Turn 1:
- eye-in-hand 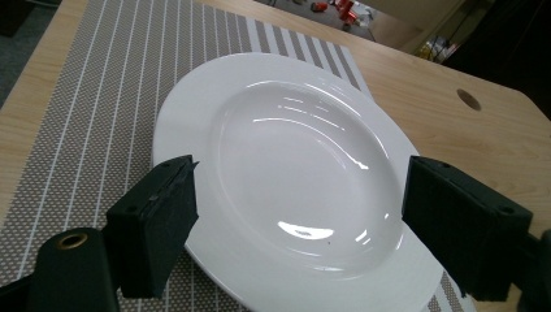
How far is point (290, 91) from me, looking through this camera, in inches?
about 10 inches
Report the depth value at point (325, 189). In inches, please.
about 9 inches
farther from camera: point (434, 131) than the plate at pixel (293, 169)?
yes
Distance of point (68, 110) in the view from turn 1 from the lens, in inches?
about 7 inches
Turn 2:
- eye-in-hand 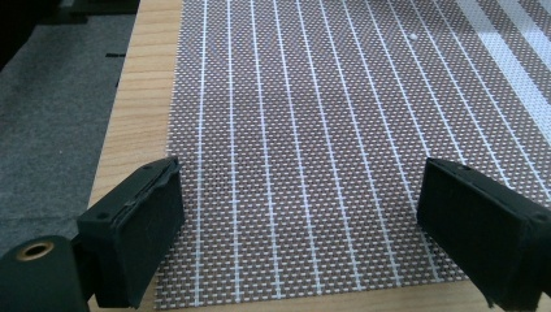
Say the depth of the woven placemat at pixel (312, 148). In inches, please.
about 4 inches
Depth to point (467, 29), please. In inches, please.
about 6 inches
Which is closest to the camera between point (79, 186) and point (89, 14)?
point (79, 186)
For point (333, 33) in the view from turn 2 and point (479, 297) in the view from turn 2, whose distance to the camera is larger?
point (333, 33) in the view from turn 2
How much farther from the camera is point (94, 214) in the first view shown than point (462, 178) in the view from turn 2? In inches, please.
3 inches
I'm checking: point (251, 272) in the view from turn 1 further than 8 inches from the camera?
no
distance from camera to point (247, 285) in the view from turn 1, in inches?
about 5 inches
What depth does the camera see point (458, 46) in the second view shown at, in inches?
about 5 inches
